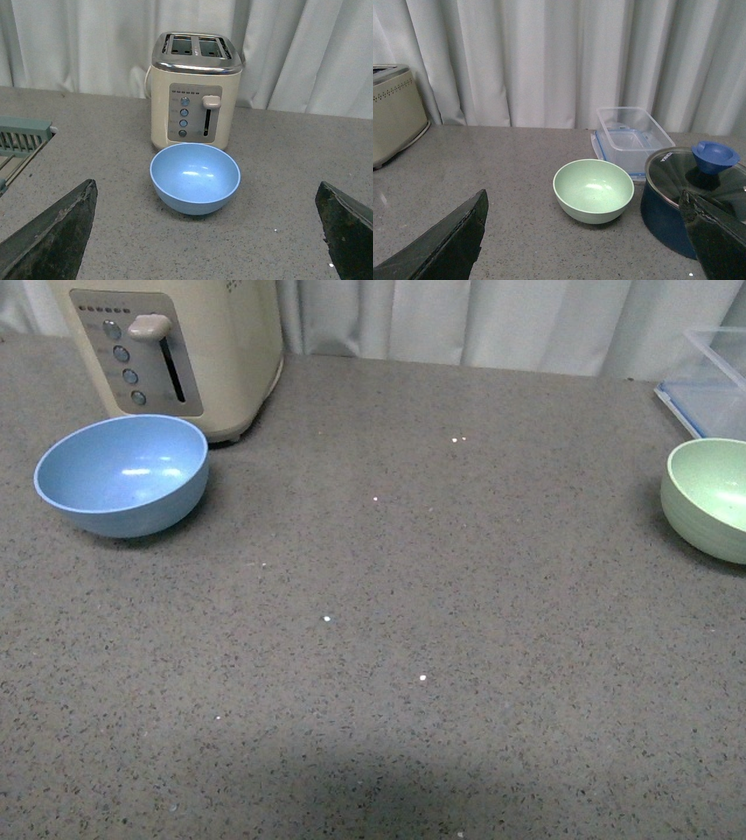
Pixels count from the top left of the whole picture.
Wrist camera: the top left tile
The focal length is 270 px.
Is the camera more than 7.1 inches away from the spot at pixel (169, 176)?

yes

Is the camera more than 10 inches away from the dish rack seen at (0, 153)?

yes

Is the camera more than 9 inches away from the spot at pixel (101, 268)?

yes

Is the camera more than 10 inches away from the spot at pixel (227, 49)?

yes

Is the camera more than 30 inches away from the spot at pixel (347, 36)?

no

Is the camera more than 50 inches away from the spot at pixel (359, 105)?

no

